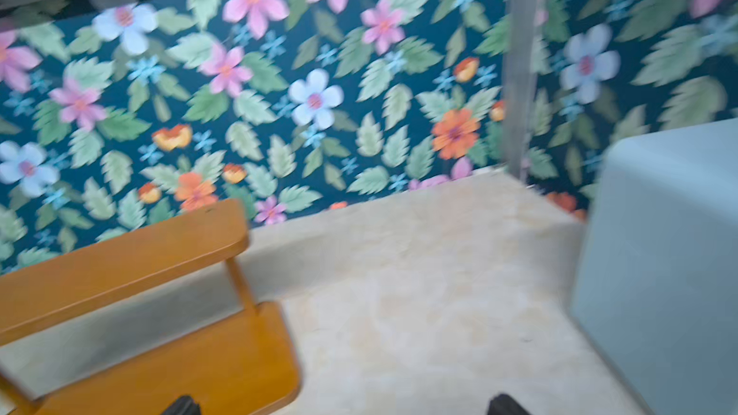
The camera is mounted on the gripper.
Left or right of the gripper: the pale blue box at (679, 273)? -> Right.
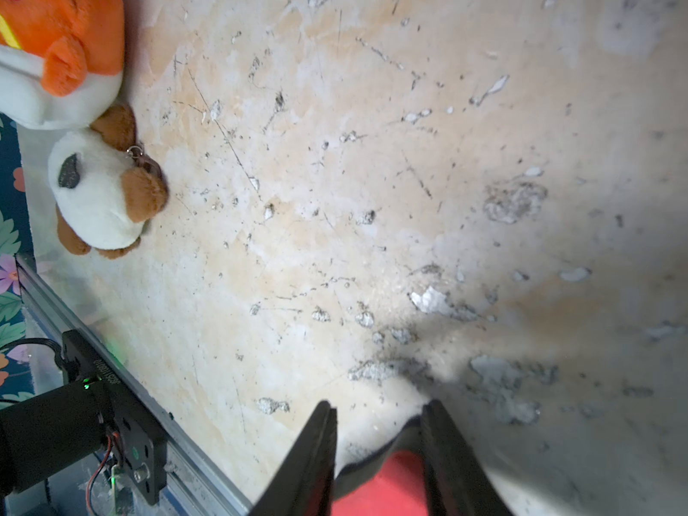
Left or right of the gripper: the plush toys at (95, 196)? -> Left.
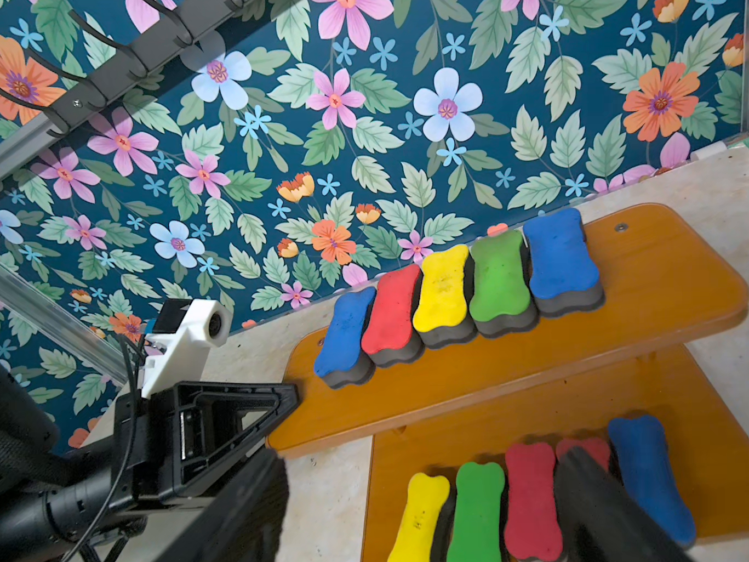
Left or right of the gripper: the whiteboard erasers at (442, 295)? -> Right.
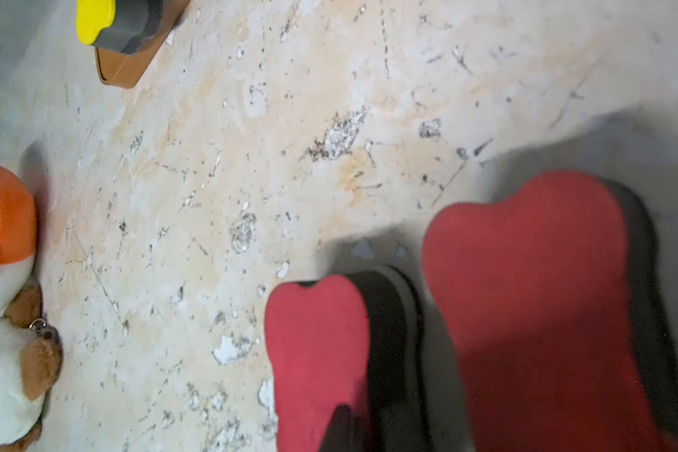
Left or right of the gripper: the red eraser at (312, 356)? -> Left.
